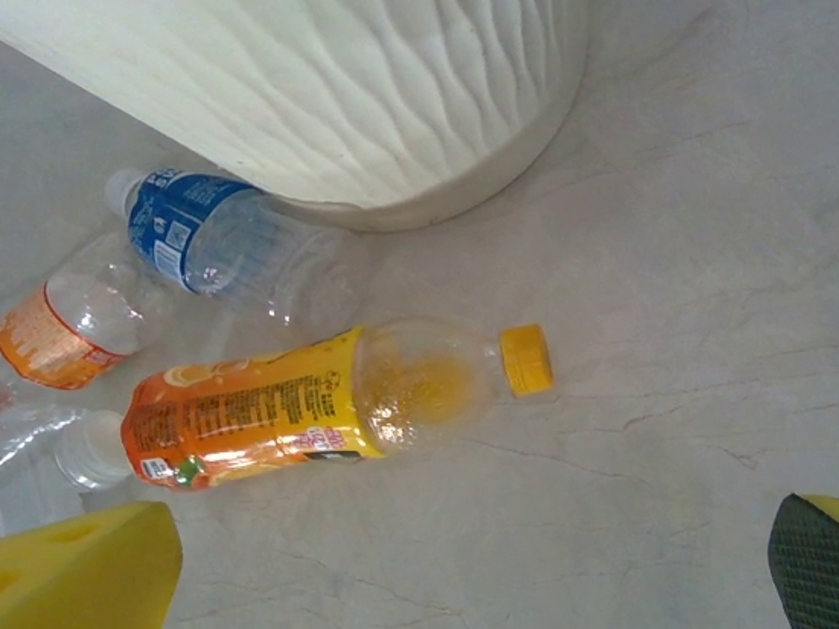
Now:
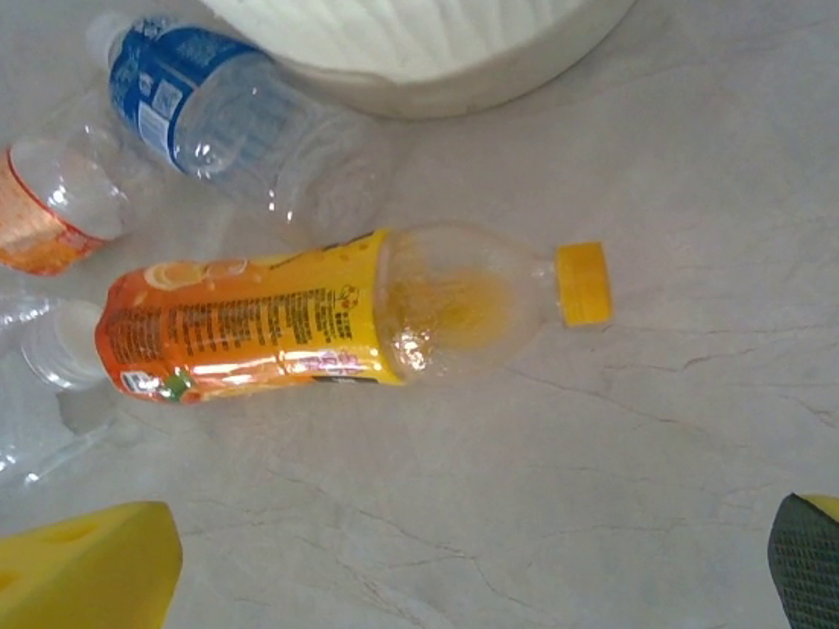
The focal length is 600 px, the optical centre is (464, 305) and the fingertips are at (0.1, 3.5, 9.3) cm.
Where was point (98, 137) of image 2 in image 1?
[120, 271]
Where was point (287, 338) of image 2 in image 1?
[281, 420]
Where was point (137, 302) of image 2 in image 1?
[158, 398]
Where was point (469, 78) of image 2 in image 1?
[426, 200]
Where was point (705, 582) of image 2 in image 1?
[661, 618]
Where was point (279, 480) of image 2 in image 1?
[284, 557]
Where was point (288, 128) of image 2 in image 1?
[279, 247]
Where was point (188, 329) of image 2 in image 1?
[199, 418]
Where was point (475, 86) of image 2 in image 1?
[432, 205]
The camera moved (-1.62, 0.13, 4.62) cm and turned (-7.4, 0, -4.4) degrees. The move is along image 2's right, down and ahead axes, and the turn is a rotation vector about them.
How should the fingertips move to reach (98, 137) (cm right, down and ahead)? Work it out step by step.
In image 1: (120, 271)
Lens distortion: small
Without the rotation = (120, 271) rotated by (7.4, 0, 4.4) degrees = (120, 165)
Disparity in y = 165 - 137 = 28 px
Pixels from centre = 165 - 305 = -140 px
Depth = (focal length * move down - pixels from centre * move ahead) / disparity = (600 * 0.13 - (-140) * 4.62) / 28 = (78 - (-646.8)) / 28 = 724.8 / 28 = 25.9 cm
Right of the camera ~ -16.0 cm
Down from the camera ~ -7.3 cm
From the fingertips = (right, down, depth) - fingertips = (-16.0, -7.3, 25.9) - (0.1, 3.5, 9.3) = (-16.1, -10.8, 16.6) cm
Would closing now pinch that exact spot? no
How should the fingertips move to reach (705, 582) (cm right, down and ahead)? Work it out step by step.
In image 1: (661, 618)
Lens distortion: small
Without the rotation = (661, 618) rotated by (7.4, 0, 4.4) degrees = (629, 538)
Disparity in x = 629 - 705 = -76 px
Pixels from centre = 629 - 464 = 165 px
Depth = (focal length * move right - pixels from centre * move ahead) / disparity = (600 * (-1.62) - 165 * 4.62) / (-76) = (-972 - 762.3) / (-76) = -1734.3 / (-76) = 22.8 cm
Right of the camera ~ 9.2 cm
Down from the camera ~ 10.7 cm
From the fingertips = (right, down, depth) - fingertips = (9.2, 10.7, 22.8) - (0.1, 3.5, 9.3) = (9.1, 7.2, 13.5) cm
Would closing now pinch that exact spot? no
